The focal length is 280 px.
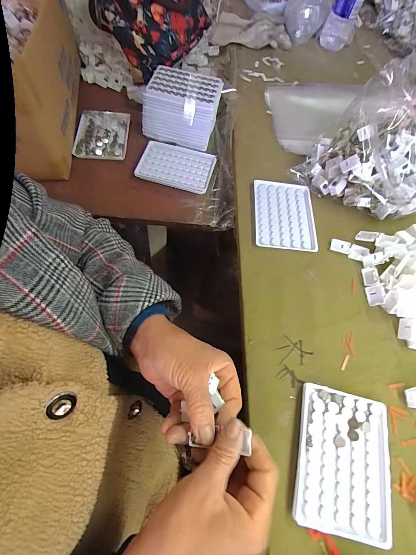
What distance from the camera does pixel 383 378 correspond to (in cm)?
34.7

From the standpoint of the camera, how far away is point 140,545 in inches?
7.49

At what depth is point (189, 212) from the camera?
47.9 centimetres

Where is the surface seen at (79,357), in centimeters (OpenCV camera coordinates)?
(-11.9, 7.4, 25.8)

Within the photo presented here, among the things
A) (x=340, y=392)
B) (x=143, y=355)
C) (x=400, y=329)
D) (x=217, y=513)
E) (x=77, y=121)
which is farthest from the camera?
(x=77, y=121)

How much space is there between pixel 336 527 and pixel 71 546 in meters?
0.24

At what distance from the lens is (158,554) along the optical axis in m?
0.18

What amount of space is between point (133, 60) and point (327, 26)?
480 millimetres

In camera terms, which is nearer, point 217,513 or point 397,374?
point 217,513

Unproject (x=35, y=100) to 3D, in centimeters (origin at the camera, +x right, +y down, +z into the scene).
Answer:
(-23.2, -23.8, 37.5)

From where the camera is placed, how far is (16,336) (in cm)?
20.3

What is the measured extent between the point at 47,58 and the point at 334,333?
55.9cm

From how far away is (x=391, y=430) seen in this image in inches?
12.67

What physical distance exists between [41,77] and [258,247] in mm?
386

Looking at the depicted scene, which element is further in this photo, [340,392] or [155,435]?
[155,435]

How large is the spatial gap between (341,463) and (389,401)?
0.10m

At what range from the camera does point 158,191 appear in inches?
19.41

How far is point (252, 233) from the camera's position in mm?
417

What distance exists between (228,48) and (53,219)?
0.65m

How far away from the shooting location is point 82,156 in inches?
19.98

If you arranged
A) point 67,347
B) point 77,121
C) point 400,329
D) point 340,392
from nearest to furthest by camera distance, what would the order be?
point 67,347 < point 340,392 < point 400,329 < point 77,121

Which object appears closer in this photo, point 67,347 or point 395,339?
point 67,347

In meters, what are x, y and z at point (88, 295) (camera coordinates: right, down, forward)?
(-0.120, 0.018, 0.280)
